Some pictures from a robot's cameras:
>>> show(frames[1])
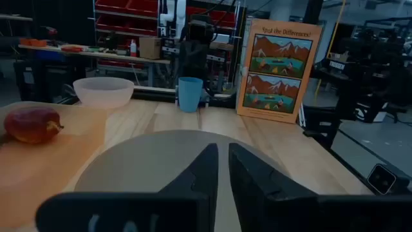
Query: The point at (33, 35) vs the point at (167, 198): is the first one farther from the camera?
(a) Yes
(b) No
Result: a
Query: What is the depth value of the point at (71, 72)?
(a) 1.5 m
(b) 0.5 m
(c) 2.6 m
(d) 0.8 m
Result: c
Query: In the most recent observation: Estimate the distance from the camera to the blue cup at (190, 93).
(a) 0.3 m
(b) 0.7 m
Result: b
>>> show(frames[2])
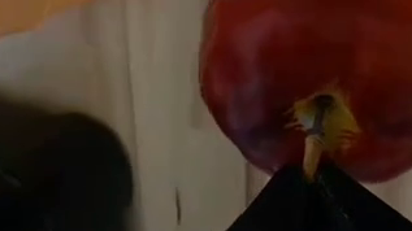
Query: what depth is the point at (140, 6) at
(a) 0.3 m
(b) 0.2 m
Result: b
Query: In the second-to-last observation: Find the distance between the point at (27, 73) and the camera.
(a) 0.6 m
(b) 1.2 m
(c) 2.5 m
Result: c
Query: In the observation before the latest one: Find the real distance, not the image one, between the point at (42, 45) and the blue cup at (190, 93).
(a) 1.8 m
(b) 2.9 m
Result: b
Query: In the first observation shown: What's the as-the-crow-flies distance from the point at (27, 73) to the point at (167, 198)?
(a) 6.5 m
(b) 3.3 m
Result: b
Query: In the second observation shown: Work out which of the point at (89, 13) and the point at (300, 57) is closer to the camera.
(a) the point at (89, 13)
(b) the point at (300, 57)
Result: b
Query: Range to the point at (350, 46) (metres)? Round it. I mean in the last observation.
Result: 0.1 m
